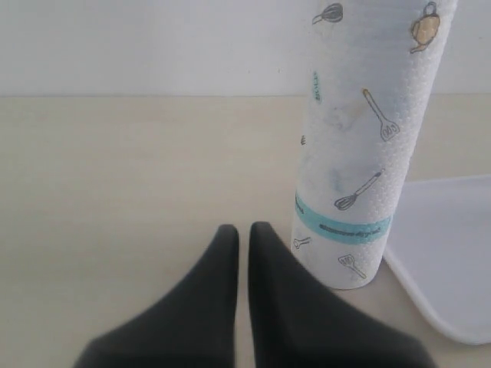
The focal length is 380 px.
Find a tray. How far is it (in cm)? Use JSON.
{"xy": [453, 253], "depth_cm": 36.2}
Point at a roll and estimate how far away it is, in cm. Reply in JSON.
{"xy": [368, 146], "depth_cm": 24.7}
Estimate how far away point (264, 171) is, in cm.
47.6
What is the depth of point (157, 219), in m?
0.395
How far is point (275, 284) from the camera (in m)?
0.080
